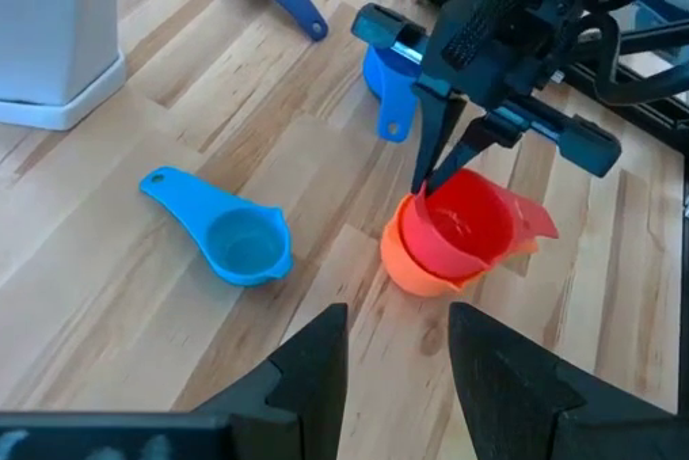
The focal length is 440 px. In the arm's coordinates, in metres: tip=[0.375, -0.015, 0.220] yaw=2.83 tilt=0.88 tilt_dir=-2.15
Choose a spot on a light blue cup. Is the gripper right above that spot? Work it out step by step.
Light blue cup: at (242, 247)
Going straight down, the gripper lands at: (279, 423)
Gap right in the picture ≈ -0.041 m
Gap up in the picture ≈ 0.125 m
Picture right, in the arm's axes = (cos(yaw), sin(yaw)) = (cos(2.83), sin(2.83)) = (-0.952, 0.307)
Picture up, in the arm's axes = (-sin(yaw), cos(yaw)) = (-0.307, -0.952)
Move = gap right × picture right + gap up × picture up = -0.041 × (-0.952, 0.307) + 0.125 × (-0.307, -0.952) = (0.001, -0.132) m
Target = tip + move = (0.375, -0.015) + (0.001, -0.132) = (0.376, -0.147) m
Distance to move = √(0.001² + (-0.132)²) = 0.132 m
Lined up (within 0.02 m)? 0.132 ≥ 0.02, so no
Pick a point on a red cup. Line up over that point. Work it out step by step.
Red cup: at (468, 225)
Going straight down, the gripper lands at: (279, 423)
Gap right in the picture ≈ 0.129 m
Gap up in the picture ≈ 0.145 m
Picture right, in the arm's axes = (cos(yaw), sin(yaw)) = (cos(2.83), sin(2.83)) = (-0.952, 0.307)
Picture up, in the arm's axes = (-sin(yaw), cos(yaw)) = (-0.307, -0.952)
Move = gap right × picture right + gap up × picture up = 0.129 × (-0.952, 0.307) + 0.145 × (-0.307, -0.952) = (-0.167, -0.098) m
Target = tip + move = (0.375, -0.015) + (-0.167, -0.098) = (0.208, -0.113) m
Distance to move = √((-0.167)² + (-0.098)²) = 0.194 m
Lined up to begin with (within 0.02 m)? 0.194 ≥ 0.02, so no
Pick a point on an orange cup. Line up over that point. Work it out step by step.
Orange cup: at (404, 265)
Going straight down, the gripper lands at: (279, 423)
Gap right in the picture ≈ 0.079 m
Gap up in the picture ≈ 0.111 m
Picture right, in the arm's axes = (cos(yaw), sin(yaw)) = (cos(2.83), sin(2.83)) = (-0.952, 0.307)
Picture up, in the arm's axes = (-sin(yaw), cos(yaw)) = (-0.307, -0.952)
Move = gap right × picture right + gap up × picture up = 0.079 × (-0.952, 0.307) + 0.111 × (-0.307, -0.952) = (-0.109, -0.081) m
Target = tip + move = (0.375, -0.015) + (-0.109, -0.081) = (0.266, -0.096) m
Distance to move = √((-0.109)² + (-0.081)²) = 0.136 m
Lined up to begin with (within 0.02 m)? 0.136 ≥ 0.02, so no
